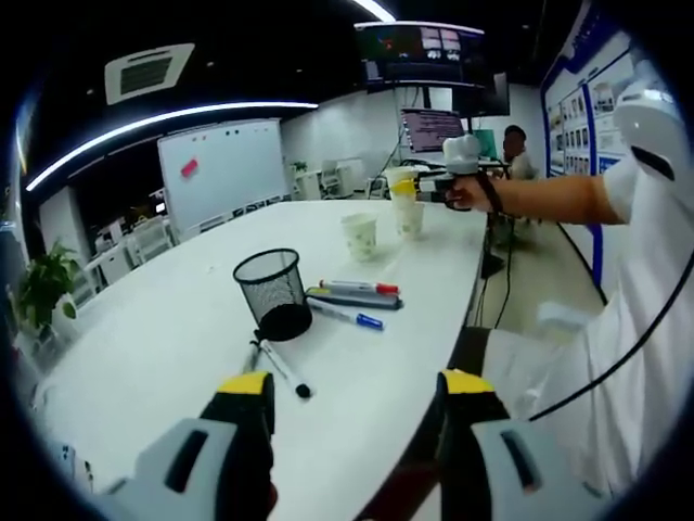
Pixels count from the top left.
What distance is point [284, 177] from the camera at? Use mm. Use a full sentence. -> The range from the camera to point [284, 177] is 1561 mm.
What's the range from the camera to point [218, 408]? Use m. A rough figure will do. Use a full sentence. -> The z-distance from the camera to point [218, 408] is 0.06 m.
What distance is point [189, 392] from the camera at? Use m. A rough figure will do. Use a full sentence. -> Point [189, 392] sits 0.20 m from the camera.
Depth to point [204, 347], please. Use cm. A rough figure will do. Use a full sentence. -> From the lens, point [204, 347] is about 27 cm away.
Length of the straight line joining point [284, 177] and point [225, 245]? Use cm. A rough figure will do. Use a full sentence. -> Point [284, 177] and point [225, 245] are 104 cm apart.
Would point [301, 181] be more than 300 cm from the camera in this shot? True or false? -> True
